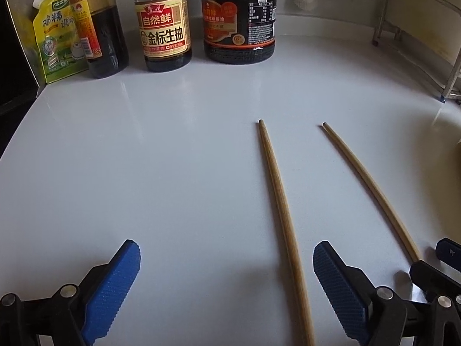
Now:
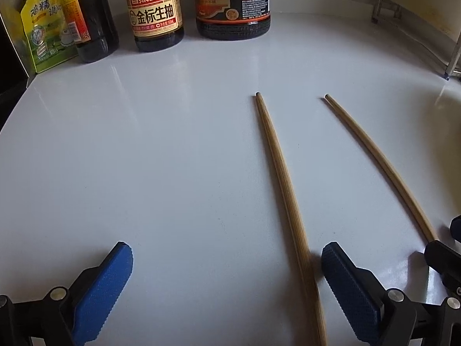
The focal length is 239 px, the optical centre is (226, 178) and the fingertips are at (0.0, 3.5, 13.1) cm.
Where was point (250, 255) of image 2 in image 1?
[248, 265]
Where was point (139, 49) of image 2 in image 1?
[149, 69]
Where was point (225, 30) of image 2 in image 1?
[231, 54]
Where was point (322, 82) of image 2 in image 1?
[320, 108]
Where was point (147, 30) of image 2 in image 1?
[157, 51]
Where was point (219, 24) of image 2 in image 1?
[226, 48]
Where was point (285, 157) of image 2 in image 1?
[282, 182]
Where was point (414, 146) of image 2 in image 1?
[404, 171]
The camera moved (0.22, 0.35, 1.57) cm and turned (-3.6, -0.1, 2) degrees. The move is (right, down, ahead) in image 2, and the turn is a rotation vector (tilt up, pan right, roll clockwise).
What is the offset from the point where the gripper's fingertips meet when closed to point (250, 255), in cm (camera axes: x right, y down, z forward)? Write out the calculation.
In image 1: (248, 265)
Lens distortion: small
Corrected for the turn = (248, 265) rotated by (3.6, 0.1, -2) degrees = (251, 248)
Parallax in y = 248 - 255 = -7 px, too small to triangulate
Depth ~ 11.7 cm
Right of the camera = (x - centre x) * depth / focal length = (250 - 226) * 11.7 / 239 = 1.2 cm
Down from the camera = (y - centre y) * depth / focal length = (255 - 178) * 11.7 / 239 = 3.8 cm
Offset = (right, down, depth) - fingertips = (1.2, 3.8, 11.7) - (0.0, 3.5, 13.1) = (1.2, 0.3, -1.4) cm
Would the fingertips close on that exact spot? yes
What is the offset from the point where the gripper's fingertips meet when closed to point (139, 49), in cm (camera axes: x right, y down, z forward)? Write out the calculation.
In image 1: (149, 69)
Lens distortion: too large to triangulate
Depth ~ 26.1 cm
Right of the camera ~ -11.3 cm
Down from the camera ~ -16.7 cm
Offset = (right, down, depth) - fingertips = (-11.3, -16.7, 26.1) - (0.0, 3.5, 13.1) = (-11.3, -20.2, 13.0) cm
Would the fingertips close on that exact spot? no
